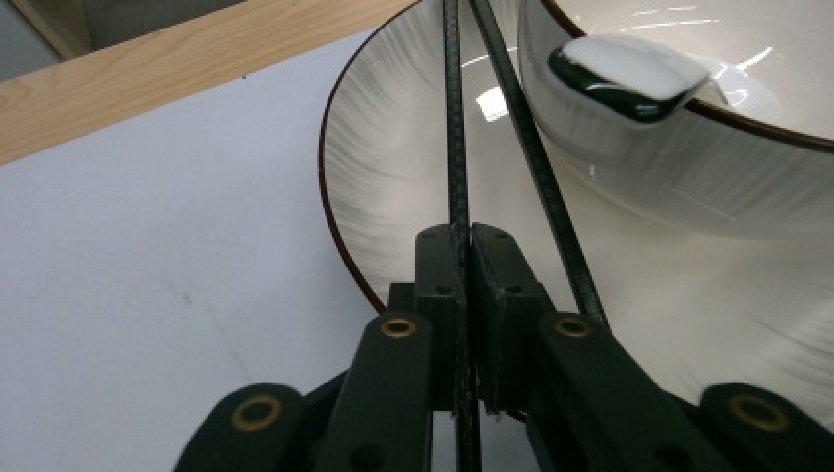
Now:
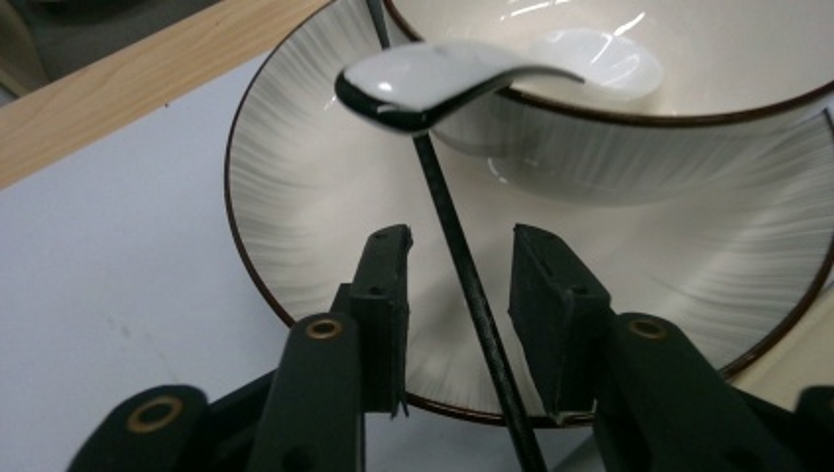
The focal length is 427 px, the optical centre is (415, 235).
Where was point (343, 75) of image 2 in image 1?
[558, 52]
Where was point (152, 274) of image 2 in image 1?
[218, 244]
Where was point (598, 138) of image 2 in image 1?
[774, 161]
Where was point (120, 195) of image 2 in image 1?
[190, 161]
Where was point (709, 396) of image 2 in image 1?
on the gripper
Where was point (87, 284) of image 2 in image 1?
[151, 246]
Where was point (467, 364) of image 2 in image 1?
hidden
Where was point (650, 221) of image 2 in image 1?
[750, 258]
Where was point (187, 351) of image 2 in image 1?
[250, 328]
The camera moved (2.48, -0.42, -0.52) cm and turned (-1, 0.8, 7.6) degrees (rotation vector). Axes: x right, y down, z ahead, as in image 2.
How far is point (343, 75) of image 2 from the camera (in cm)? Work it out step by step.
Same point in image 1: (558, 52)
Lens distortion: small
Without the rotation = (558, 52) rotated by (1, -0.8, -7.6) degrees = (527, 27)
Disparity in x = 527 − 343 = 184 px
Pixels from centre = 527 − 415 = 112 px
Depth = (focal length × move right − pixels from centre × move ahead) ÷ disparity = (427 × 2.48 − 112 × (-0.52)) ÷ 184 = (1058.96 − (-58.24)) ÷ 184 = 1117.2 ÷ 184 = 6.1 cm
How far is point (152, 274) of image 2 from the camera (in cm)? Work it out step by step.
Same point in image 1: (218, 244)
Lens distortion: small
Without the rotation = (218, 244) rotated by (1, -0.8, -7.6) degrees = (213, 263)
Disparity in x = 213 − 152 = 61 px
Pixels from centre = 213 − 415 = -202 px
Depth = (focal length × move right − pixels from centre × move ahead) ÷ disparity = (427 × 2.48 − (-202) × (-0.52)) ÷ 61 = (1058.96 − 105.04) ÷ 61 = 953.92 ÷ 61 = 15.6 cm
